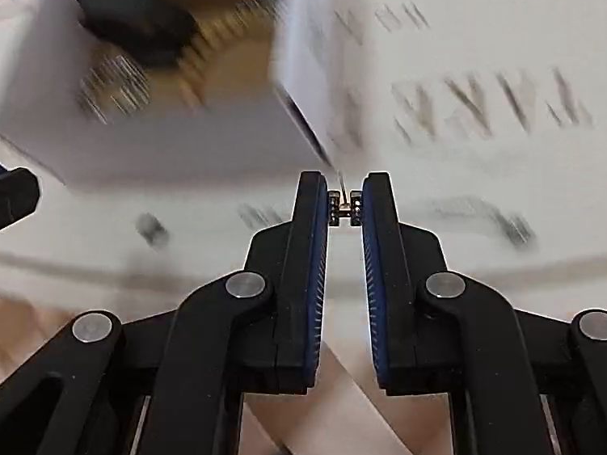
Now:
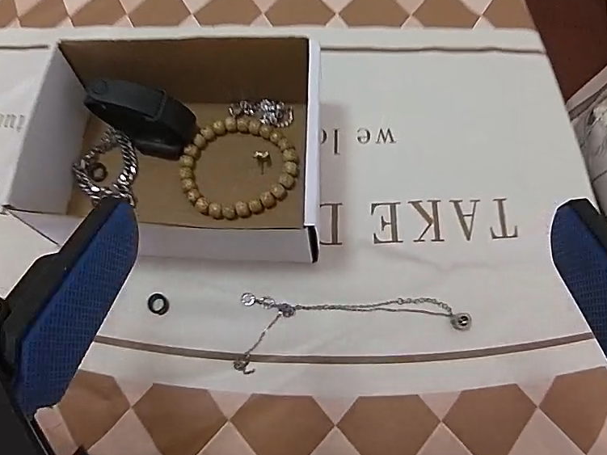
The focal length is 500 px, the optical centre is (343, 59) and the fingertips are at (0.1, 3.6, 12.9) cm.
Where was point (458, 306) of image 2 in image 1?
[510, 207]
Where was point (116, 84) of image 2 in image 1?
out of view
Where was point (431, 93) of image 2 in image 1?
out of view
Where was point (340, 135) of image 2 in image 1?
[359, 19]
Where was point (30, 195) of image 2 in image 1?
[22, 123]
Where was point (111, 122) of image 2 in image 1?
[117, 43]
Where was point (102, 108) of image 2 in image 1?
[100, 27]
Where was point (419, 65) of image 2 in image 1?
out of view
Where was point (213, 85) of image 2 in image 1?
out of view
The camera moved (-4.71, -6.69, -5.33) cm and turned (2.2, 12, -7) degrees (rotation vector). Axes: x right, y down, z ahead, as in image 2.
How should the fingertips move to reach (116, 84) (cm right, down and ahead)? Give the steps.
Same point in image 1: out of view, so can't triangulate
Depth by eye ~ 29.6 cm
Right of the camera ~ -14.5 cm
Down from the camera ~ 1.6 cm
From the fingertips = (right, down, depth) - fingertips = (-14.5, 1.6, 29.6) - (0.1, 3.6, 12.9) = (-14.6, -2.0, 16.7) cm
Between the fingers? no
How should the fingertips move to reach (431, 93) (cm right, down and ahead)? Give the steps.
Same point in image 1: out of view, so can't triangulate
Depth by eye ~ 36.2 cm
Right of the camera = (x - centre x) * depth / focal length = (431 - 343) * 36.2 / 500 = 6.4 cm
Down from the camera = (y - centre y) * depth / focal length = (93 - 59) * 36.2 / 500 = 2.5 cm
From the fingertips = (right, down, depth) - fingertips = (6.4, 2.5, 36.2) - (0.1, 3.6, 12.9) = (6.3, -1.1, 23.3) cm
Between the fingers? no
